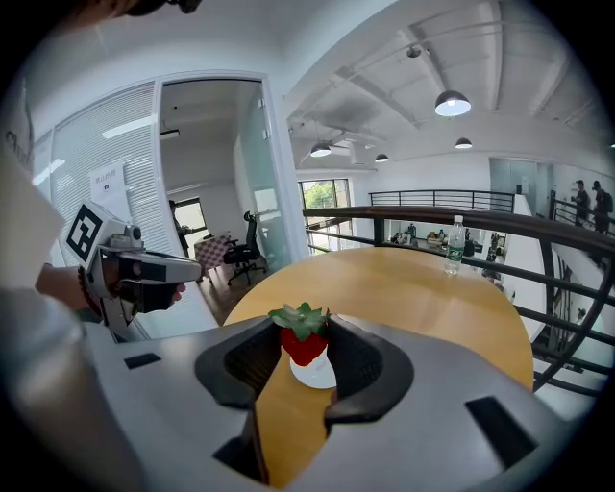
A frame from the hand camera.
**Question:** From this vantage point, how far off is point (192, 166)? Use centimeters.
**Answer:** roughly 284 centimeters

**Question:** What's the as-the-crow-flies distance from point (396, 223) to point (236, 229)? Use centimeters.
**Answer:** roughly 602 centimeters

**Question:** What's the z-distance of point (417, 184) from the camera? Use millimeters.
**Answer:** roughly 4674 millimeters

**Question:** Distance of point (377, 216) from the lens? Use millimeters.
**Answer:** roughly 838 millimeters

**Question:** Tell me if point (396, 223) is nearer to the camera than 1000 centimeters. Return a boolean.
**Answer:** true

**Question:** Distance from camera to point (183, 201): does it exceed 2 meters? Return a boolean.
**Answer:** true

